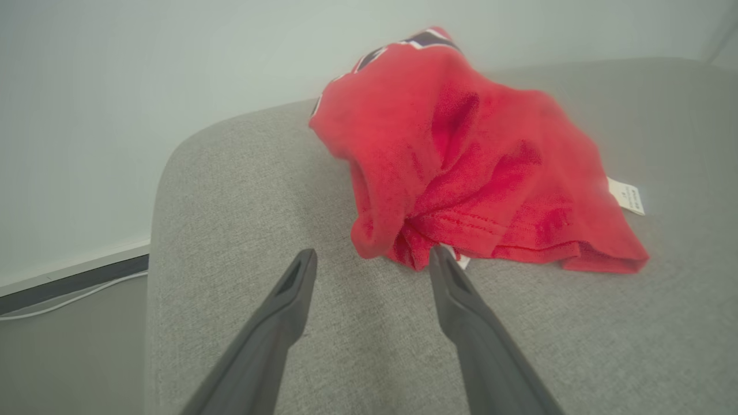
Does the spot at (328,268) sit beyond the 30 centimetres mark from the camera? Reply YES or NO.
NO
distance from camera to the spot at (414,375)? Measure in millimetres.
116
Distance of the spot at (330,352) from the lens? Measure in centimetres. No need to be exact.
13
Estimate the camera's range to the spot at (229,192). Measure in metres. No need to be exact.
0.21
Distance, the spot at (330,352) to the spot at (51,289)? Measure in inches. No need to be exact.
28
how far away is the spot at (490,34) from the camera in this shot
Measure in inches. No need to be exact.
19
